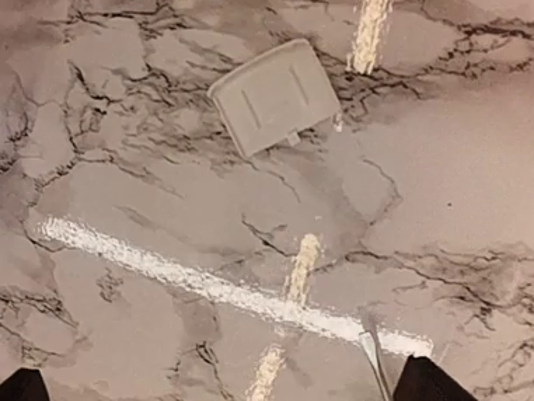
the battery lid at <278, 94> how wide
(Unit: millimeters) 48 mm.
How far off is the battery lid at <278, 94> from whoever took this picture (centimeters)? 20.4 cm.
